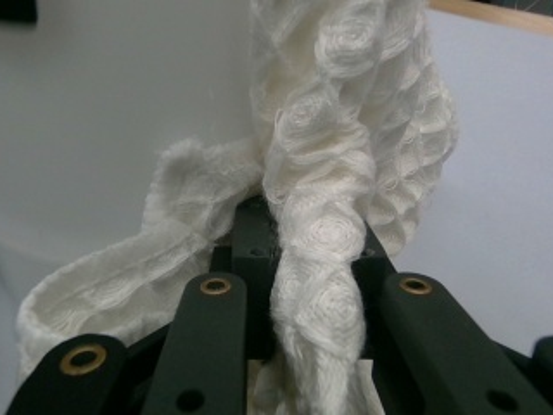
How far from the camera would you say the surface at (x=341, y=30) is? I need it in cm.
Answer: 7.9
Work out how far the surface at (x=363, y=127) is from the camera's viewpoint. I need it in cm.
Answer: 9.0
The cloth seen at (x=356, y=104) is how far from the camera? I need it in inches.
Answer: 3.5
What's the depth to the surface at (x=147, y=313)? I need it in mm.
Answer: 95
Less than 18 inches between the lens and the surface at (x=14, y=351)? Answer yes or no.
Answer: Yes.
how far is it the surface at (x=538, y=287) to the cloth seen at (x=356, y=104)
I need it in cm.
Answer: 15.4
